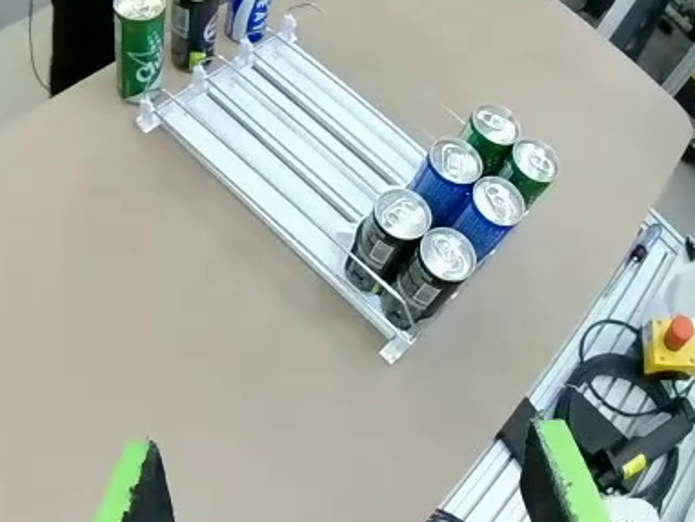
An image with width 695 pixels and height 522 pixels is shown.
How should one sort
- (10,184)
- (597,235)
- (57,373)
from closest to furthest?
(57,373) < (10,184) < (597,235)

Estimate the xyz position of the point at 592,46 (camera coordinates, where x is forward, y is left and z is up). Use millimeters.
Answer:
(991, -404, 348)

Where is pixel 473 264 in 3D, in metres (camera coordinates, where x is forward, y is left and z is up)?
(0.567, -0.110, -0.003)

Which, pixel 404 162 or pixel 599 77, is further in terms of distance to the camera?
pixel 599 77

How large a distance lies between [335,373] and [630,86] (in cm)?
69.8

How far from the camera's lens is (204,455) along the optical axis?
554mm

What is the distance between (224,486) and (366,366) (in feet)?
0.59

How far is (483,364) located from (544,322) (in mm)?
99

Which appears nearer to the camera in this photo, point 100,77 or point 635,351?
point 100,77

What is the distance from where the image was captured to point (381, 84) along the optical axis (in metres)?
0.81

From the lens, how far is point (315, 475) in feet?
1.88

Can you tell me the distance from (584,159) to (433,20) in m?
0.29

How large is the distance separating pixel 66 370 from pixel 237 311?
0.17 m

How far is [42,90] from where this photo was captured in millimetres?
1730

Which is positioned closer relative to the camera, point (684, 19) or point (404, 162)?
point (404, 162)

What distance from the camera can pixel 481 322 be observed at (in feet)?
2.27

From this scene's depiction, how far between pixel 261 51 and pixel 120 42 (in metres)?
0.20

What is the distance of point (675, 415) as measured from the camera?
32.76 inches

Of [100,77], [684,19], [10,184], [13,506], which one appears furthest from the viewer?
[684,19]

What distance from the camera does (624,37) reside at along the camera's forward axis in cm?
235.0

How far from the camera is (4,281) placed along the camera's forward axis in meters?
0.57

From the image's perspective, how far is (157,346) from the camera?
586 millimetres

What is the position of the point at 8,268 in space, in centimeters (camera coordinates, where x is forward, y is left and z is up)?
(57.8, 32.6, -0.7)
